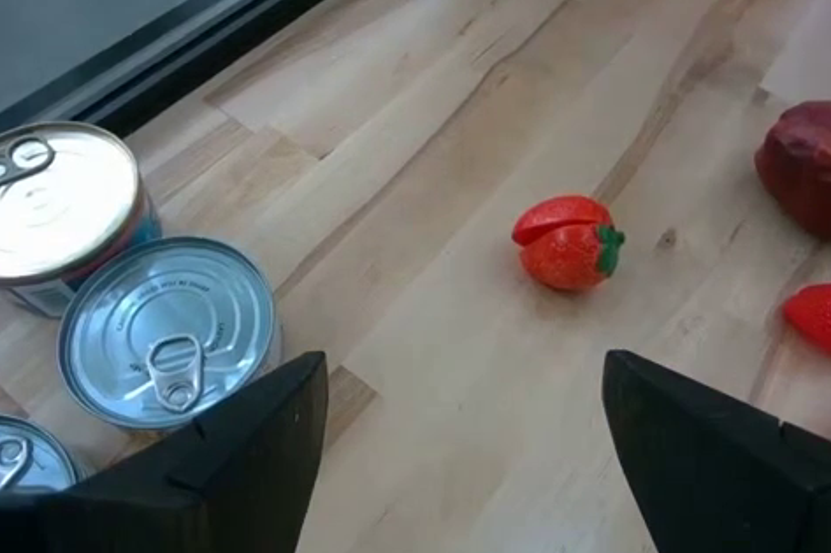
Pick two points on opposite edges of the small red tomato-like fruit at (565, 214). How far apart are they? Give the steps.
Physical span ≈ 4.2 cm
Edges: (513, 228), (601, 205)
Span in the image = √((601 − 513)² + (228 − 205)²) = 91 px
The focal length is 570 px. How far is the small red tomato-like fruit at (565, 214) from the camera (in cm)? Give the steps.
Distance = focal length × physical span / span in the image = 570 × 4.2 / 91 = 26.3 cm
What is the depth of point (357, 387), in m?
0.256
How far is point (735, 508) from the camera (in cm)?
6.9
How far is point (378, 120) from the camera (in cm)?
33.9
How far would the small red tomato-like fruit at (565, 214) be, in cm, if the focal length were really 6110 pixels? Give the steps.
Distance = focal length × physical span / span in the image = 6110 × 4.2 / 91 = 282.0 cm
